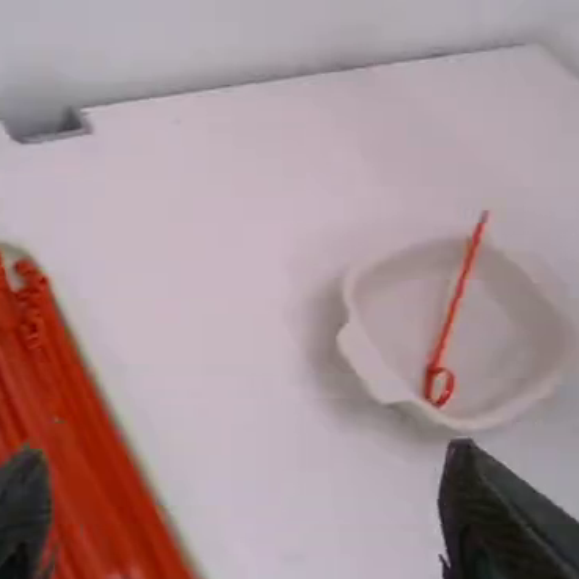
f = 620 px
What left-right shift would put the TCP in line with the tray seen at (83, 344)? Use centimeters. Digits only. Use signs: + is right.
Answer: -10.1
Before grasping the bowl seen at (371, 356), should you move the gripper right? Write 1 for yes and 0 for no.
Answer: 1
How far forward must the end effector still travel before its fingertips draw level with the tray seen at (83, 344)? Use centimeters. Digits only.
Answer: 24.9
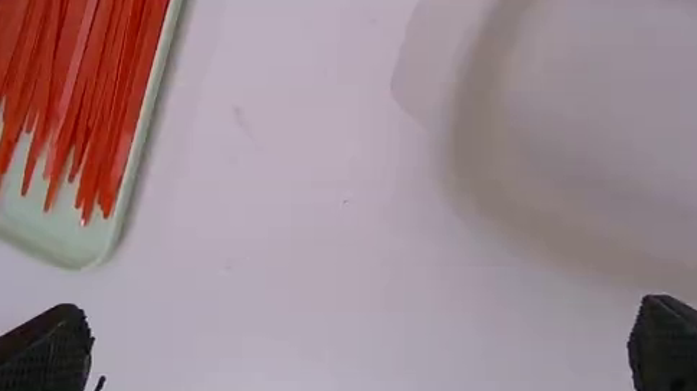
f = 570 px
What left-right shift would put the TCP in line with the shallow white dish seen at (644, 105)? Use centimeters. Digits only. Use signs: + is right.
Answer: 12.9
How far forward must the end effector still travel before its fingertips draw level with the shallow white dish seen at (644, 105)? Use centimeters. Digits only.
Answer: 16.5
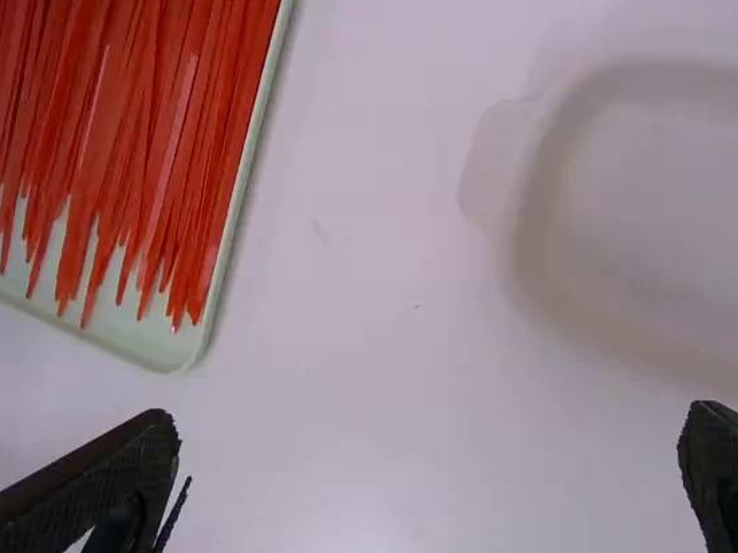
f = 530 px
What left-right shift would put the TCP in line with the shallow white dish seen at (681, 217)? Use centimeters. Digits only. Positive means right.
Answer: 12.3
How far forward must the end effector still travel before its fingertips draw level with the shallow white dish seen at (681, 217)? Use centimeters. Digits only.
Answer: 16.7
